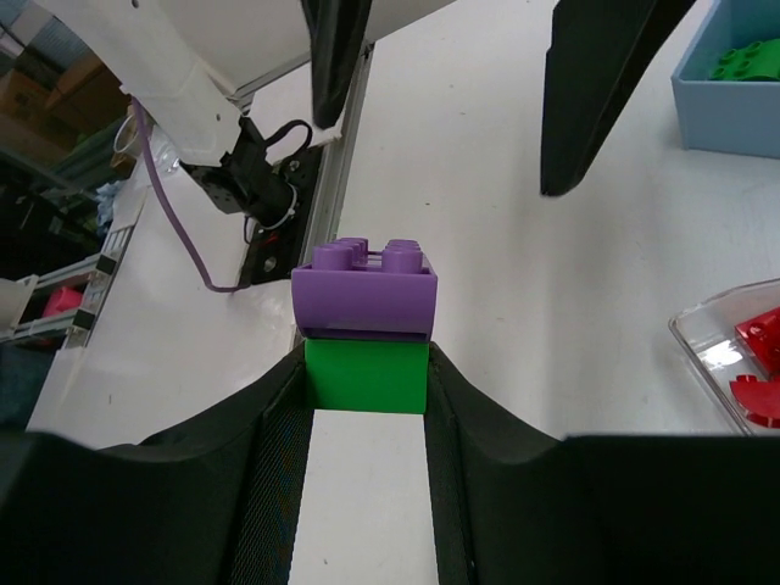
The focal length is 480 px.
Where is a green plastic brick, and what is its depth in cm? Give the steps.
Pixel: (367, 377)
Edges: (307, 373), (425, 378)
Span in the image = √((425 - 307)² + (378 - 373)²) = 118 px
Real span ≈ 3.1 cm
Distance = focal length · real span / span in the image = 480 · 3.1 / 118 = 12.6 cm
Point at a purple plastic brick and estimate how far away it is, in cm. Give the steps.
Pixel: (356, 293)
Edges: (291, 285), (435, 291)
Span in the image = √((435 - 291)² + (291 - 285)²) = 144 px
Real span ≈ 3.1 cm
Distance = focal length · real span / span in the image = 480 · 3.1 / 144 = 10.3 cm
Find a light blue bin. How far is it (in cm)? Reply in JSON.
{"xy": [726, 116], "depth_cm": 31.2}
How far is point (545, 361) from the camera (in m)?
0.357
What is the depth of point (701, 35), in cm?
30.8
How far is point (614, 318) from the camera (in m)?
0.341
